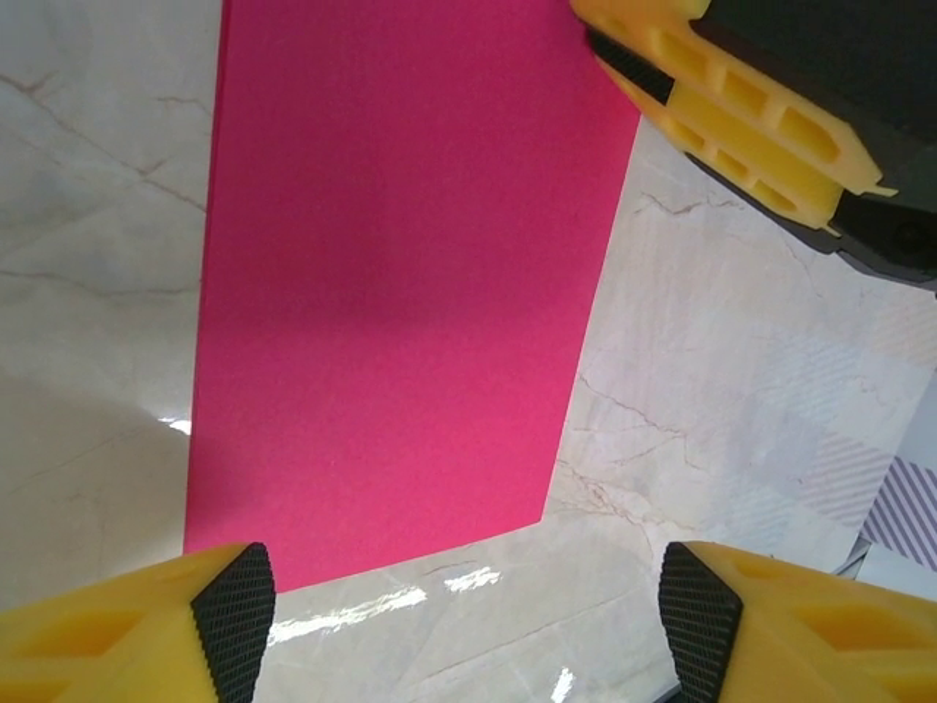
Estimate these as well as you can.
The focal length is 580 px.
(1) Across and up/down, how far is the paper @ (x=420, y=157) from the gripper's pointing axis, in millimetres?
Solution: Left: 8 millimetres; up: 59 millimetres.
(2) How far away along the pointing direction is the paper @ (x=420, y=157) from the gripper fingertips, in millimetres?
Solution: About 41 millimetres.
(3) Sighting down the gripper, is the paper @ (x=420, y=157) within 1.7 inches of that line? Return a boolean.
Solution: False
